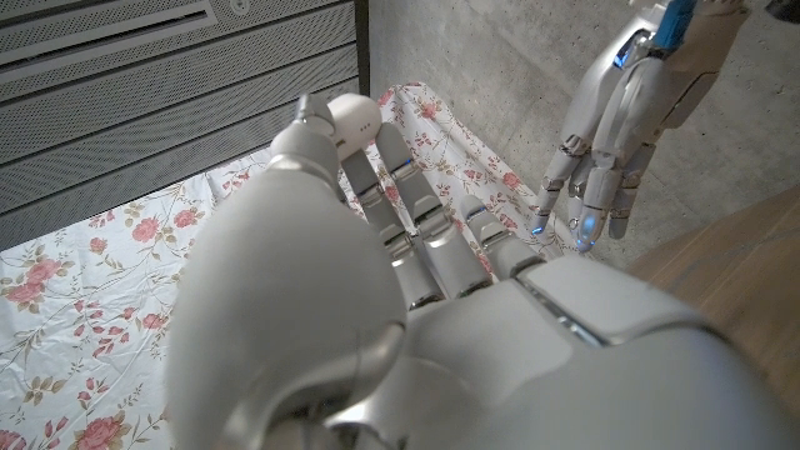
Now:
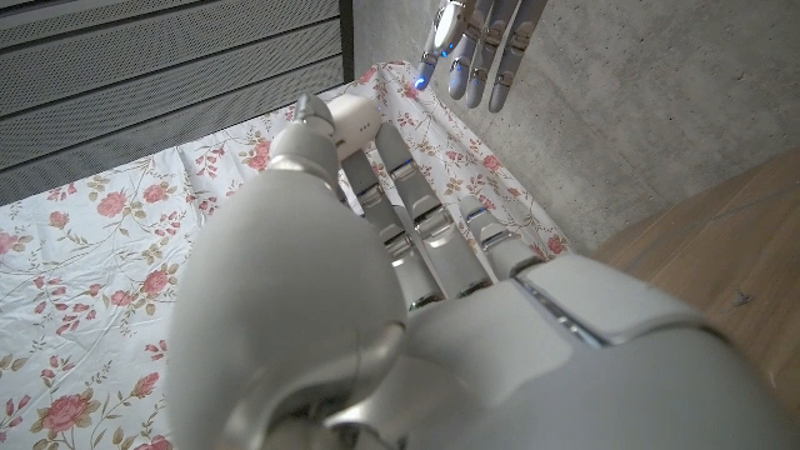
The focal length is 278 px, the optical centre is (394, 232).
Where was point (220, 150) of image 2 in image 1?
[245, 175]
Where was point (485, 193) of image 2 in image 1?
[506, 211]
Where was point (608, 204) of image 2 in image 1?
[636, 221]
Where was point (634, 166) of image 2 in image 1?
[664, 183]
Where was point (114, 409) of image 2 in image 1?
[143, 432]
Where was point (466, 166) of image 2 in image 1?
[486, 185]
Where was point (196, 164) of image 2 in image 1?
[223, 189]
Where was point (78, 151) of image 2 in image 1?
[114, 177]
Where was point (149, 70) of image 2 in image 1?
[180, 100]
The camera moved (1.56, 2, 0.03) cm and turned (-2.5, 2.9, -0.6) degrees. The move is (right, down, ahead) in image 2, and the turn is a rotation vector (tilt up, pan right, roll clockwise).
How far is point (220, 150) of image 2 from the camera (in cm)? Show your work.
Same point in image 1: (245, 175)
Lens distortion: small
With the camera's turn undone = (245, 175) rotated by (2.5, -2.9, 0.6) degrees = (225, 159)
Shift in y = 159 − 150 = 9 px, too small to triangulate
Estimated depth ≈ 79.4 cm
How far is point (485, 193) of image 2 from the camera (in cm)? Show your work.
Same point in image 1: (506, 211)
Lens distortion: small
With the camera's turn undone = (506, 211) rotated by (2.5, -2.9, 0.6) degrees = (491, 200)
Shift in y = 200 − 193 = 7 px, too small to triangulate
Estimated depth ≈ 86.0 cm
